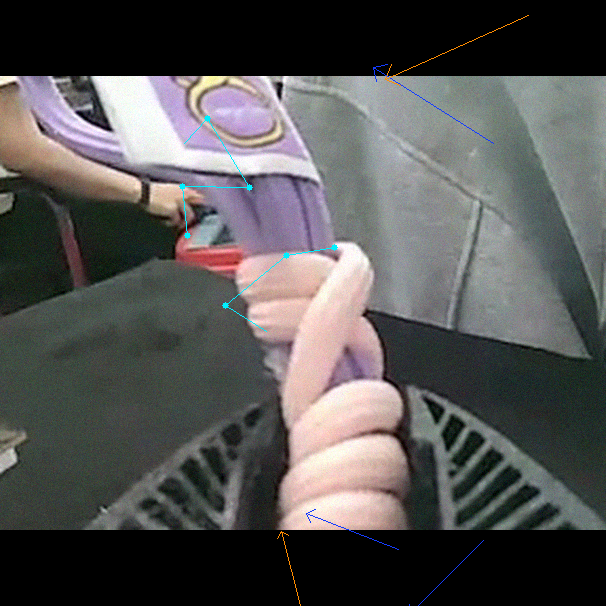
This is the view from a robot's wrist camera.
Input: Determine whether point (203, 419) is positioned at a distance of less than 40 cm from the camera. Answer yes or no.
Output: no
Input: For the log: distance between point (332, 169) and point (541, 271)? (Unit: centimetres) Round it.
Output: 16
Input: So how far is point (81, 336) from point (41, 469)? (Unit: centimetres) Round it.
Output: 16
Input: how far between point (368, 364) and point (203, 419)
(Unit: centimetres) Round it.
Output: 38
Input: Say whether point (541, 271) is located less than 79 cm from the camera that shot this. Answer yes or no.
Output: yes
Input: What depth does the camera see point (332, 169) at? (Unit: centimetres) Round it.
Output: 64
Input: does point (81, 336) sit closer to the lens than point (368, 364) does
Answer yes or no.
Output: no
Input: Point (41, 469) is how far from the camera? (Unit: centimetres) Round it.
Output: 48
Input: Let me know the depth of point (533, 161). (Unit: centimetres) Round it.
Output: 54
